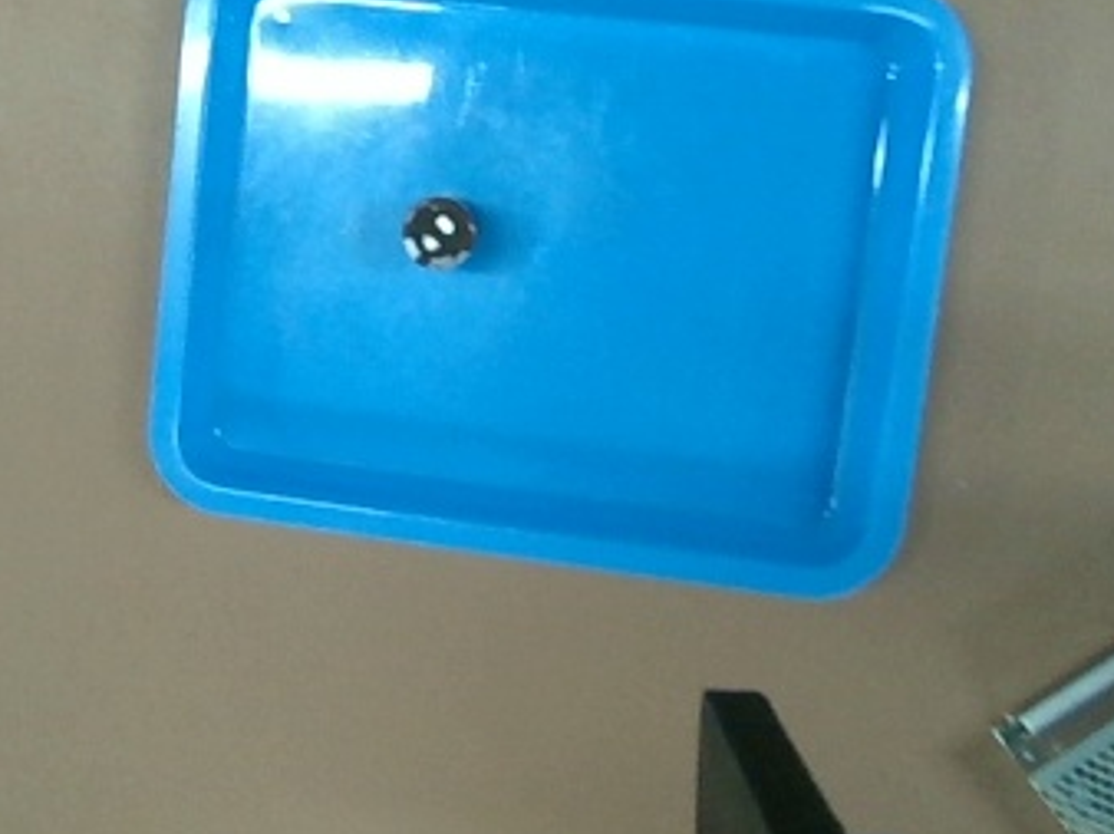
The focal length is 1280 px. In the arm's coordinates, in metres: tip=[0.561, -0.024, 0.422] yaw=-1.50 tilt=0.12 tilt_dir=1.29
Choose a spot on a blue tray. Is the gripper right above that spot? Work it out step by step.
Blue tray: at (667, 370)
Where the gripper would land: (488, 369)
Gap right in the image ≈ 0.080 m
Gap up in the image ≈ -0.002 m
Image right, in the arm's axes = (cos(yaw), sin(yaw)) = (cos(-1.50), sin(-1.50)) = (0.071, -0.997)
Image up, in the arm's axes = (-sin(yaw), cos(yaw)) = (0.997, 0.071)
Move = gap right * image right + gap up * image up = 0.080 * (0.071, -0.997) + (-0.002) * (0.997, 0.071) = (0.004, -0.080) m
New position = tip + move = (0.561, -0.024) + (0.004, -0.080) = (0.565, -0.104) m
Distance to move = sqrt(0.004^2 + (-0.080)^2) = 0.080 m
Lined up (within 0.02 m)? 0.080 >= 0.02, so no
